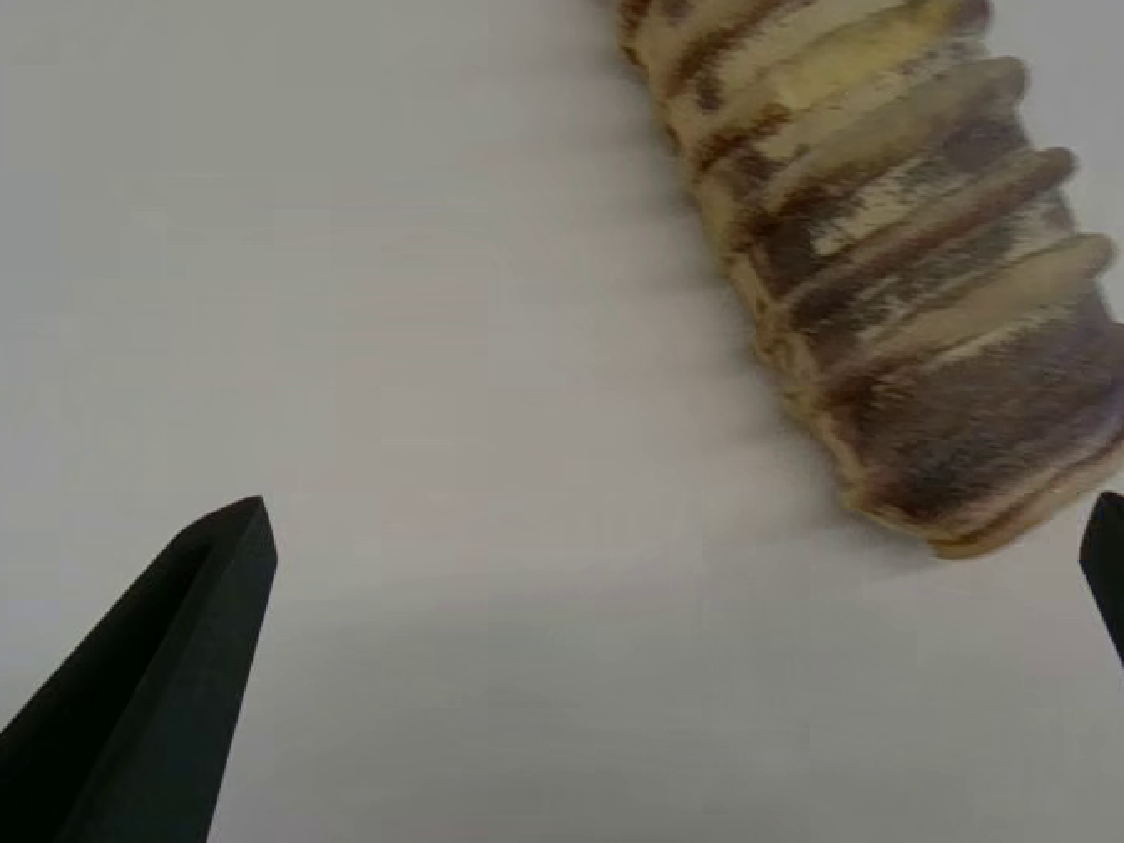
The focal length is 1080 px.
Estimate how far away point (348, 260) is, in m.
0.22
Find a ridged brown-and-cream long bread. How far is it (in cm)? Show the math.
Location: (910, 261)
Edge pixels: (731, 282), (1033, 145)
Size in the image = √((1033 - 731)² + (282 - 145)²) = 332 px
Real size ≈ 6.1 cm
Depth = focal length · real size / size in the image = 1080 · 6.1 / 332 = 19.8 cm
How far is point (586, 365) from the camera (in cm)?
22.9
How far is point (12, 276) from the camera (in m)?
0.21
